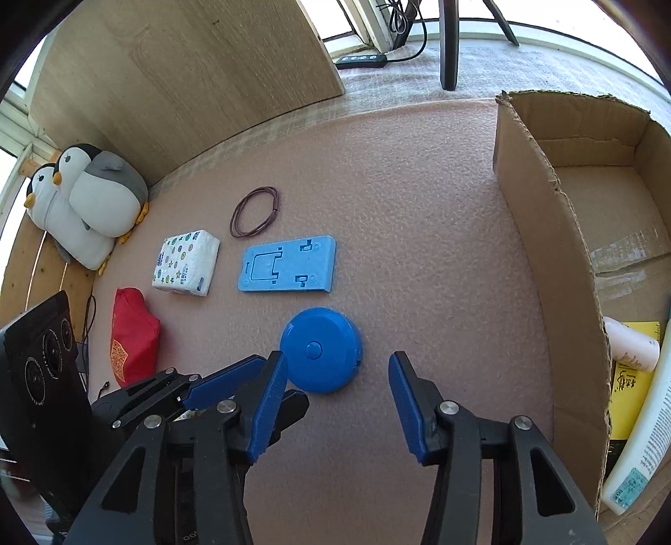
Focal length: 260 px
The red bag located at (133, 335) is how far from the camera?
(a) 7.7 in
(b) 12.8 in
(a) 7.7 in
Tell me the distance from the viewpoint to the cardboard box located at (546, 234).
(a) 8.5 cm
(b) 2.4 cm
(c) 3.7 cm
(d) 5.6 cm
(a) 8.5 cm
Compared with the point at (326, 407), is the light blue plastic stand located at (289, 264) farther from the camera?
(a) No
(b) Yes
(b) Yes
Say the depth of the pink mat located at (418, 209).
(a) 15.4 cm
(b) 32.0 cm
(a) 15.4 cm
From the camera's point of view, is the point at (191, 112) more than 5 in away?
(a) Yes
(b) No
(a) Yes
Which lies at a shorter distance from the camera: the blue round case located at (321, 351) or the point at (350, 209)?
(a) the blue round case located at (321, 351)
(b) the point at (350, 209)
(a) the blue round case located at (321, 351)
